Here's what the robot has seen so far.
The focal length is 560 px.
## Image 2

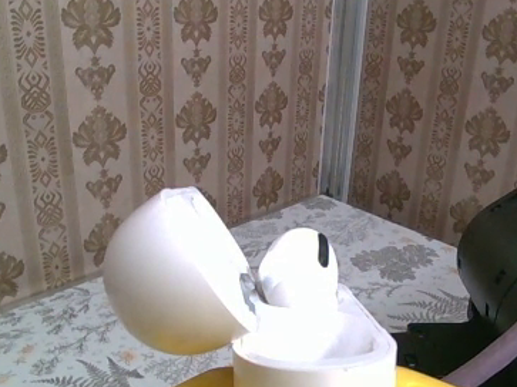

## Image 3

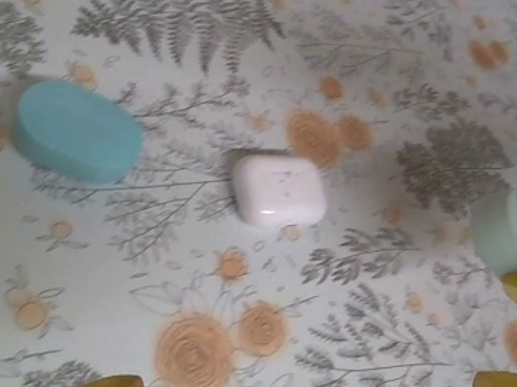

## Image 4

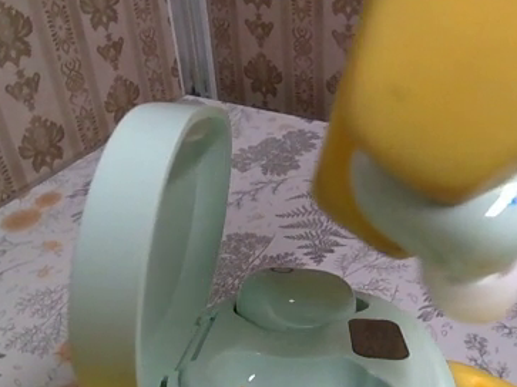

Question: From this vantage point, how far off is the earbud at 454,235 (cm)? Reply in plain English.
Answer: Its depth is about 5.4 cm.

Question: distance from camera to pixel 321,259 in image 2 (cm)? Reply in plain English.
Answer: The camera is 9.4 cm from pixel 321,259 in image 2.

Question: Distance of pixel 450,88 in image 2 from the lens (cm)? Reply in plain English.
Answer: Roughly 79.6 cm from the viewpoint.

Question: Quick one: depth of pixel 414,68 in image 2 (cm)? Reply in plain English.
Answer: About 83.3 cm from the camera.

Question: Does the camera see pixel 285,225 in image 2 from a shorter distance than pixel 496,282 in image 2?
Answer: No.

